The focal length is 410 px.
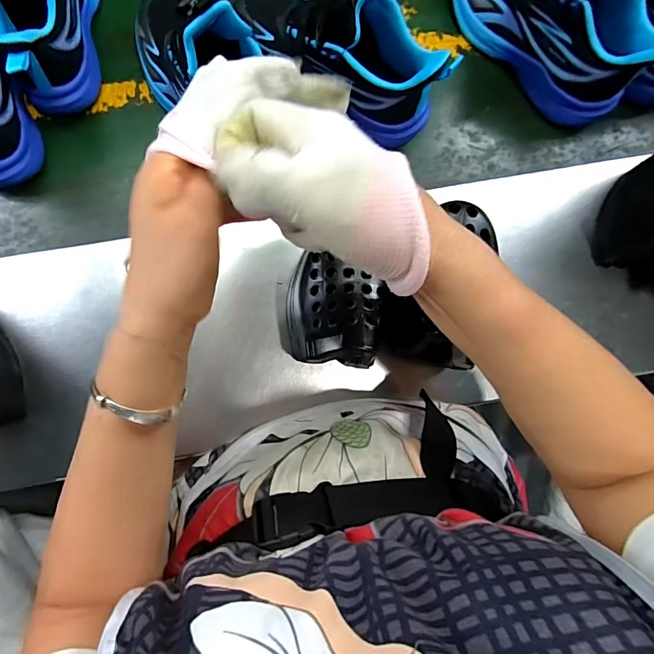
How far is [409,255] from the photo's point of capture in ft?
0.672

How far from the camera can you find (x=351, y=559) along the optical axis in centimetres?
21.3

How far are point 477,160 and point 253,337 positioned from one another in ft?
1.103

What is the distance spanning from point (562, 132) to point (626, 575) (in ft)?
1.642

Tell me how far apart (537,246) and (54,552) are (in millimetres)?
520

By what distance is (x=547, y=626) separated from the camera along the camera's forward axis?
169 millimetres

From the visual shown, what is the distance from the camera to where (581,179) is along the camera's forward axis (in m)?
0.613

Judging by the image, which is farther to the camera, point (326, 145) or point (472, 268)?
point (472, 268)

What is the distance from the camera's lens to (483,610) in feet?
0.585

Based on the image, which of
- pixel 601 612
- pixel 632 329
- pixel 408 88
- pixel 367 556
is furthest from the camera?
pixel 632 329

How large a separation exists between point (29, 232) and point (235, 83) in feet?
1.138

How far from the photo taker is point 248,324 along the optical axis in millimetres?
432

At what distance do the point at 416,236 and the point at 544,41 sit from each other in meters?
0.420

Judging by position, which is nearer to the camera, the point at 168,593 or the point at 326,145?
the point at 326,145

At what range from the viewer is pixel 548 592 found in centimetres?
18.0

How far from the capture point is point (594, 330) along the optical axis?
0.493 meters

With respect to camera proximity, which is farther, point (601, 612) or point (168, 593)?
point (168, 593)

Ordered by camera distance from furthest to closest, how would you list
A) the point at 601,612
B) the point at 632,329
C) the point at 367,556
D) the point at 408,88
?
the point at 632,329
the point at 408,88
the point at 367,556
the point at 601,612

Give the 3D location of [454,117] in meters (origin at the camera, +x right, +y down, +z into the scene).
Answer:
(0.148, -0.252, 0.509)

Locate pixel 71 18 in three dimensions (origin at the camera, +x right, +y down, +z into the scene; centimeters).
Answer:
(-26.2, -31.6, 38.3)

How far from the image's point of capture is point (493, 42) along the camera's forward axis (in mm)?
501

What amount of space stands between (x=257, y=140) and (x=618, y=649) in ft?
0.846

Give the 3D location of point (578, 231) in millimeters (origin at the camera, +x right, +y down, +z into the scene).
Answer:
(274, -108, 496)
